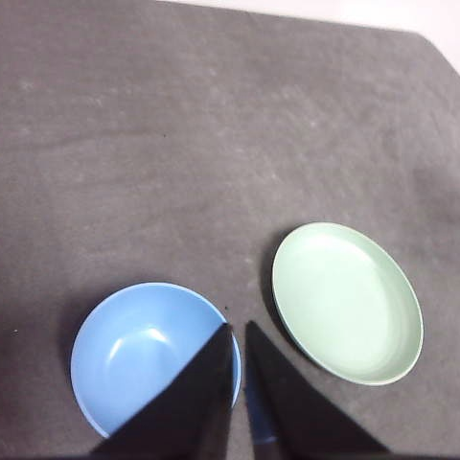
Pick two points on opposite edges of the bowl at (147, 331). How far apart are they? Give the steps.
True size ≈ 12.7 cm
Edges: (77, 400), (188, 289)
Size in pixels = √((188 - 77)² + (400 - 289)²) = 157 px
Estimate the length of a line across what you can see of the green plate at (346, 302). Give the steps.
True size ≈ 19.9 cm
Edges: (283, 240), (411, 367)
Size in pixels = √((411 - 283)² + (367 - 240)²) = 180 px
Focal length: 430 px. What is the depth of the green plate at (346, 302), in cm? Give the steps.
Distance from the camera = focal length · true size / size in pixels = 430 · 19.9 / 180 = 47.5 cm
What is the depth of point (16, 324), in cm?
37.4
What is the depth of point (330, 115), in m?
0.738
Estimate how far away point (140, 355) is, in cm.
40.1
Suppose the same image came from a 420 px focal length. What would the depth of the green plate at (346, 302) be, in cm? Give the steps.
Distance from the camera = focal length · true size / size in pixels = 420 · 19.9 / 180 = 46.4 cm
